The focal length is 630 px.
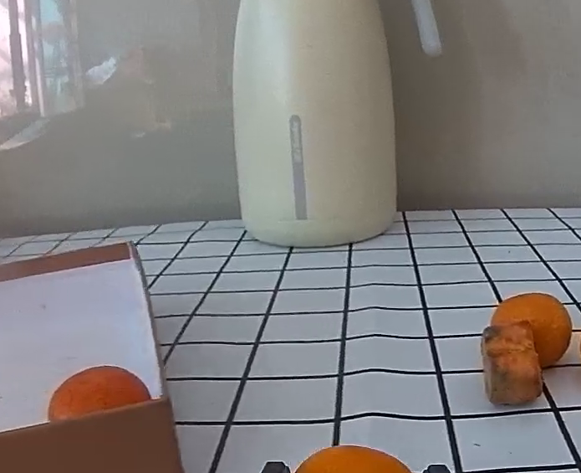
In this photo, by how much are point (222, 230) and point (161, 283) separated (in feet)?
0.440

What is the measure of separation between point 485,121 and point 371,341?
343 millimetres

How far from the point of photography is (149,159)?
0.641 m

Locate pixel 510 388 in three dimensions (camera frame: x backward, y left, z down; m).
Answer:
(-0.239, -0.090, 0.061)

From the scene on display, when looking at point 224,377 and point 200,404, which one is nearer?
point 200,404

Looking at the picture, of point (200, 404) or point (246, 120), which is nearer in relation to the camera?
point (200, 404)

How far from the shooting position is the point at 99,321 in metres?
0.376

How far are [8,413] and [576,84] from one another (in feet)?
1.839

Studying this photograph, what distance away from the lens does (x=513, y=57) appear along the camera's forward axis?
0.567m

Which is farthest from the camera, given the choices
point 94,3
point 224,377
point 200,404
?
point 94,3

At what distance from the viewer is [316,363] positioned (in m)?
0.309

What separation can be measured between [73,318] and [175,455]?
208mm

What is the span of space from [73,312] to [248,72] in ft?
0.749

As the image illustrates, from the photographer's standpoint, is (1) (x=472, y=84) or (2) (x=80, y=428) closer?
(2) (x=80, y=428)

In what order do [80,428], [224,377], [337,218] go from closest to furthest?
[80,428] → [224,377] → [337,218]

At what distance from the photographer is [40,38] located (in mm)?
625

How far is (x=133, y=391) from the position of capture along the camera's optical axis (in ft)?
0.748

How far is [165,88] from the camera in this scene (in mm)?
621

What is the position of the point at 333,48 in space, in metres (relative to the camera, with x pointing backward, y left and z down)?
(-0.463, -0.030, -0.143)

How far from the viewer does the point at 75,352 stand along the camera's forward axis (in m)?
0.338

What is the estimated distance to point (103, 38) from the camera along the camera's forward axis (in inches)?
24.30

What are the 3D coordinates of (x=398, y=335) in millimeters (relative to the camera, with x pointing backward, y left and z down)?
(-333, -58, 53)

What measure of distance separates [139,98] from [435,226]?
32.7cm
